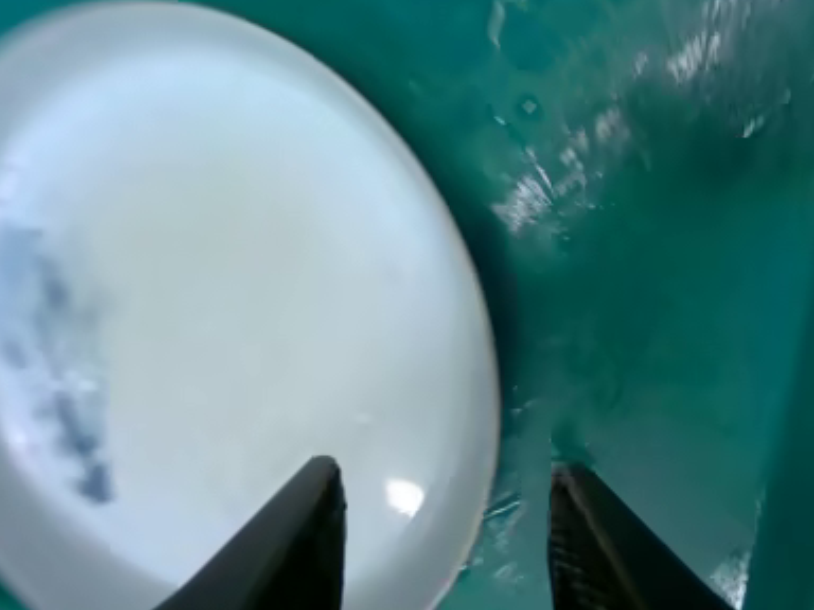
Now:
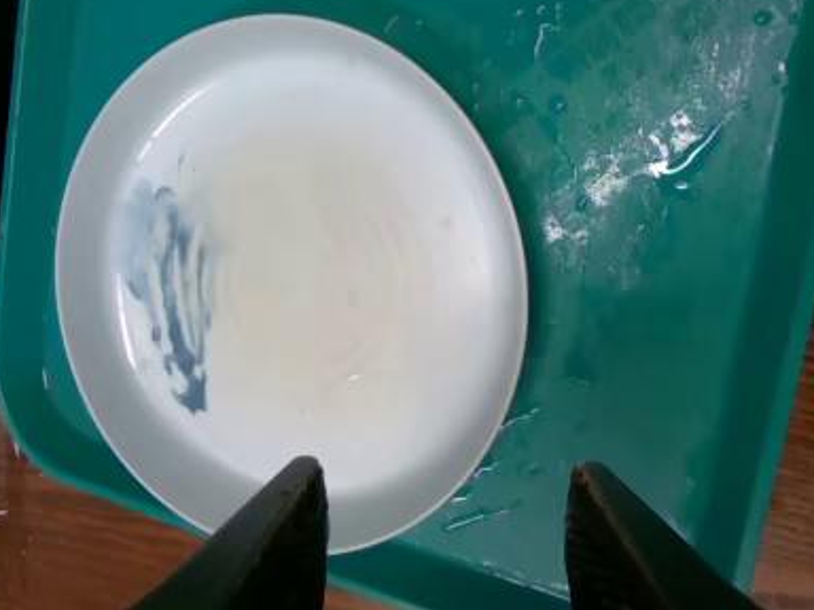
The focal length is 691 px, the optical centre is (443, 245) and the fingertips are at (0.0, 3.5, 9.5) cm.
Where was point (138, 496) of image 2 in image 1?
[23, 608]
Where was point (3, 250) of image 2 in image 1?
out of view
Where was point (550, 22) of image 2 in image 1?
out of view
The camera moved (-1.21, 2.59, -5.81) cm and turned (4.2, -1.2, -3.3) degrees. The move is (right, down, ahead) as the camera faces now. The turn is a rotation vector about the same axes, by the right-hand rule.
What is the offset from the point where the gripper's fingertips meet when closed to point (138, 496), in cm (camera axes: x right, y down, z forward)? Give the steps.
In image 1: (23, 608)
Lens distortion: small
With the camera's turn undone = (23, 608) rotated by (-4.2, 1.2, 3.3) degrees = (4, 644)
Disparity in y = 644 - 496 = 148 px
Pixels from centre = 644 - 245 = 399 px
Depth = (focal length * move down - pixels from centre * move ahead) / disparity = (691 * 2.59 - 399 * (-5.81)) / 148 = (1789.69 - (-2318.19)) / 148 = 4107.88 / 148 = 27.8 cm
Right of the camera: about -12.4 cm
Down from the camera: about 10.2 cm
Offset = (right, down, depth) - fingertips = (-12.4, 10.2, 27.8) - (0.0, 3.5, 9.5) = (-12.4, 6.7, 18.3) cm
Would closing now pinch that exact spot? no
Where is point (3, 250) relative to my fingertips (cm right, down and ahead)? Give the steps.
In image 1: out of view, so can't triangulate
Depth by eye: about 28.6 cm
Right of the camera: about -18.4 cm
Down from the camera: about 0.2 cm
Offset = (right, down, depth) - fingertips = (-18.4, 0.2, 28.6) - (0.0, 3.5, 9.5) = (-18.4, -3.3, 19.1) cm
Would closing now pinch that exact spot? no
